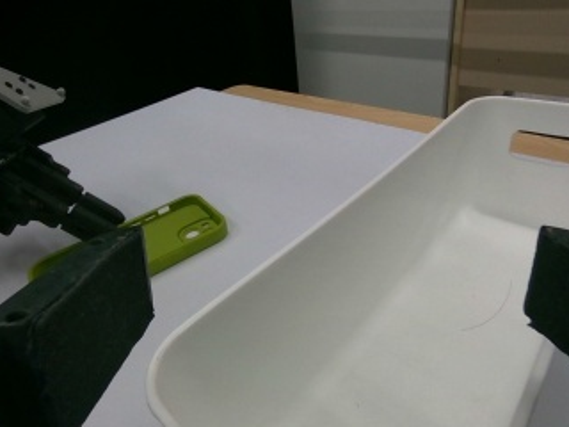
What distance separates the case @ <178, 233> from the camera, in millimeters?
Looks like 344 millimeters.

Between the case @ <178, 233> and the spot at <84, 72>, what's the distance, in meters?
0.937 meters or so.

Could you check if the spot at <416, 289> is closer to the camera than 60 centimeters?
Yes.

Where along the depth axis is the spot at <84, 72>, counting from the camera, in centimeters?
106.4 centimeters, roughly.

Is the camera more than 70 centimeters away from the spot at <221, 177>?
No.

